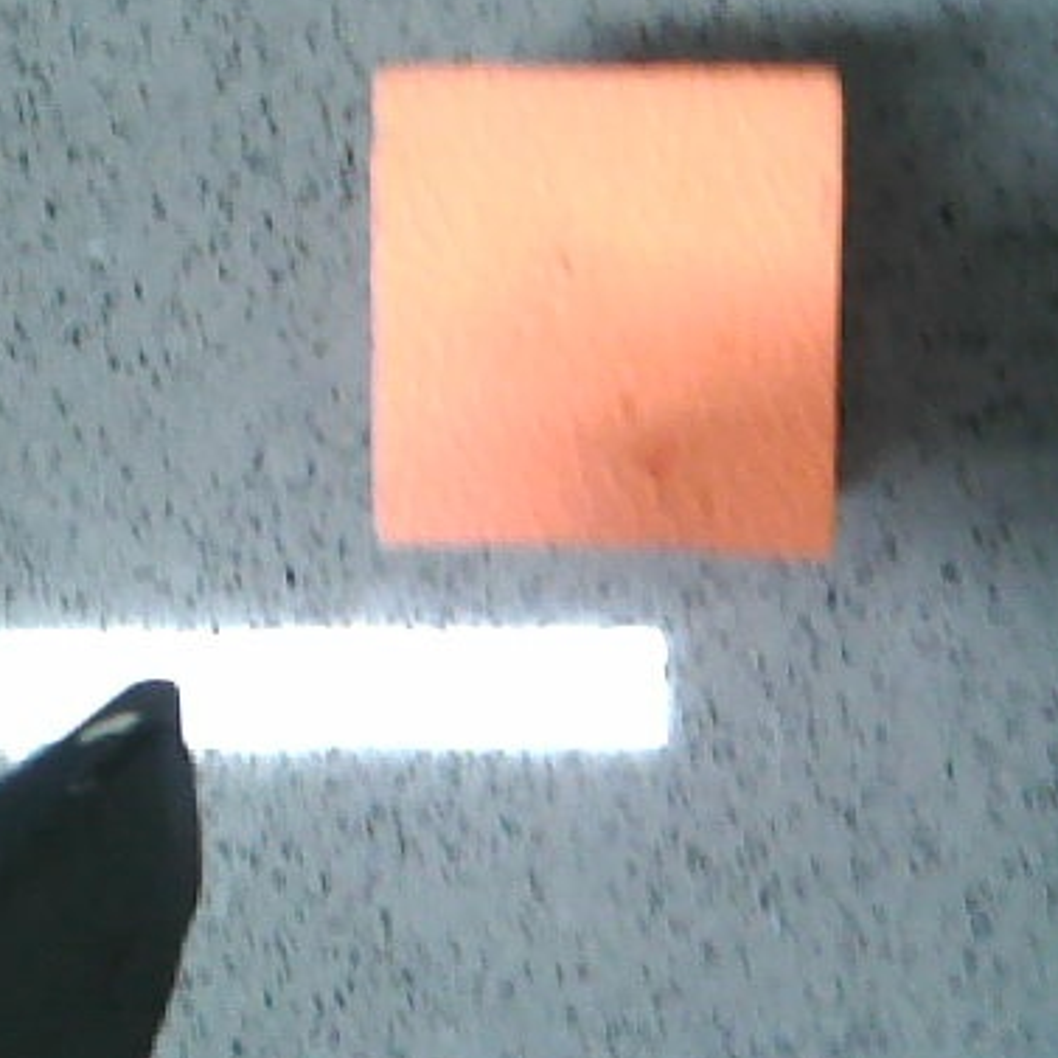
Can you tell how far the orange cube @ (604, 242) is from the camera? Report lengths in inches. 6.9 in
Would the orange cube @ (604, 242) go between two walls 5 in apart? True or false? true
